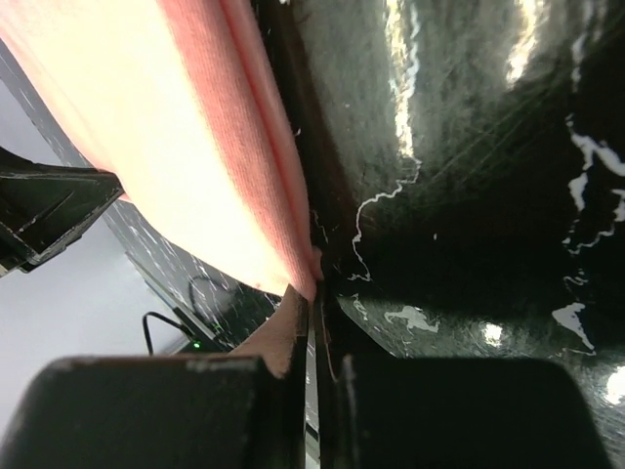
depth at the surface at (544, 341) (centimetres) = 8.2
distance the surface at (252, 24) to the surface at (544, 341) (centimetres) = 9.4
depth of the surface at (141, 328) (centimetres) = 86.0
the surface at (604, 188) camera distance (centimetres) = 5.5
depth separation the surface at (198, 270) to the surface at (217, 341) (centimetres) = 21.2
